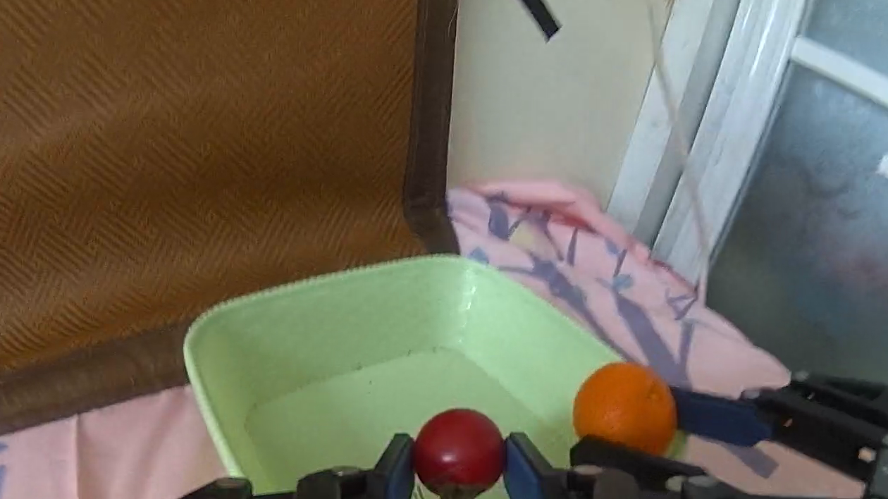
**Between the red tomato at (457, 449) and the orange at (625, 407), which has the smaller pixel column number, counting from the image's left edge: the orange at (625, 407) or the red tomato at (457, 449)?
A. the orange
B. the red tomato**
B

**If an outpainting tool extended the scene outward past the red tomato at (457, 449), away from the orange at (625, 407), which border would grow, left or right?
A. right
B. left**
B

